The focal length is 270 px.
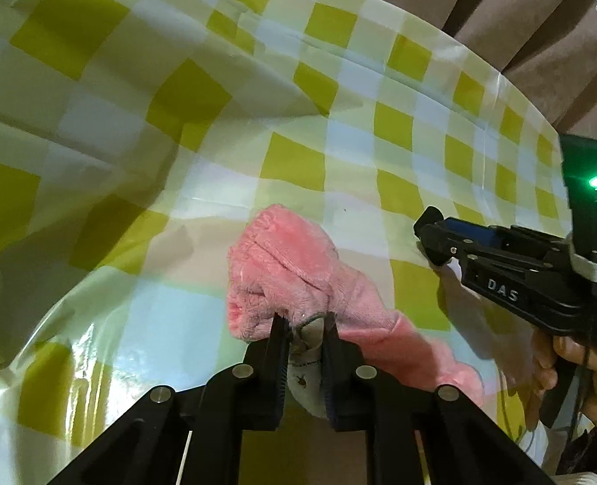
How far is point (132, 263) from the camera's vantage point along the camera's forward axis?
0.466 feet

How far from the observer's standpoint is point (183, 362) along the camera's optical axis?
0.126 meters

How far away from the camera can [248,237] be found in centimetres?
12.5

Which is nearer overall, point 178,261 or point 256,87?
point 178,261

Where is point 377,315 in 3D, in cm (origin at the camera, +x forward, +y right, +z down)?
(12.4, 3.8, 3.5)

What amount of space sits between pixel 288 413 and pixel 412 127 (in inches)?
13.36

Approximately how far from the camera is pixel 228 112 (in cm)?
19.8

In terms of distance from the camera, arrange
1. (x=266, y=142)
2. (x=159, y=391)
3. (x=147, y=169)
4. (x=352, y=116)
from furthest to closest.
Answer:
(x=352, y=116) → (x=266, y=142) → (x=147, y=169) → (x=159, y=391)

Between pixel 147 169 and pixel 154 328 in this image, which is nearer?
pixel 154 328

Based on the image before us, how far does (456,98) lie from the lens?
304mm

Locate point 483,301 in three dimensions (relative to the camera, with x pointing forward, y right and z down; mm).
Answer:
(213, 178, 57)

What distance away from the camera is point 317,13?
0.809ft

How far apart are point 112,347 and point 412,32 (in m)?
0.447

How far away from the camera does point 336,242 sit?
0.657ft

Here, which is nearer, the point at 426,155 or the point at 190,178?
the point at 190,178

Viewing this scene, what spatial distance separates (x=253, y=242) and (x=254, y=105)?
0.151 metres

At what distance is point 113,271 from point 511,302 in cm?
22.2

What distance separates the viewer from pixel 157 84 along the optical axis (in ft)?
0.454

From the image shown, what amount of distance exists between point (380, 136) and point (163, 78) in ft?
0.793

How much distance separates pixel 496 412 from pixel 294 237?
0.735ft

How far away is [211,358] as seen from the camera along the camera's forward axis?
5.19 inches

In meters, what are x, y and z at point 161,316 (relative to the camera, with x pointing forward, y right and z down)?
(0.135, -0.077, 0.042)

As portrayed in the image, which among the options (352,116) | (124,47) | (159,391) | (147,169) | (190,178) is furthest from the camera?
(352,116)
